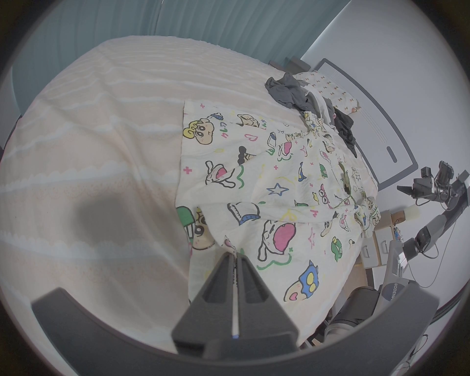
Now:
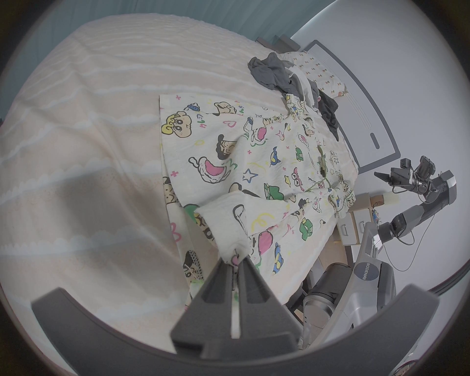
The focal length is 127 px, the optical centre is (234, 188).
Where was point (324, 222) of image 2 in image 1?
[353, 242]
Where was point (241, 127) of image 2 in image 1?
[264, 142]
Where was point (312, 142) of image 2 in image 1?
[333, 159]
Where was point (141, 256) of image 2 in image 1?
[151, 276]
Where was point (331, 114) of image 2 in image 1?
[347, 131]
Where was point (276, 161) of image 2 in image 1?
[302, 177]
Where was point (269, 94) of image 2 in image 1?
[288, 112]
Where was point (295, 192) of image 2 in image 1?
[323, 209]
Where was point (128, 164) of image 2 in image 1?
[147, 171]
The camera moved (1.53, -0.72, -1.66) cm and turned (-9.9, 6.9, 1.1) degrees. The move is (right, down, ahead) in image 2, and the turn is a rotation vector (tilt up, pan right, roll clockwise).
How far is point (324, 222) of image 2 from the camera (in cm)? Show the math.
Match in image 1: (353, 242)
Lens distortion: too large to triangulate
Depth ≈ 24.5 cm
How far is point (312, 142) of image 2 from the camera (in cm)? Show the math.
Match in image 1: (333, 159)
Lens distortion: too large to triangulate
Depth ≈ 37.3 cm
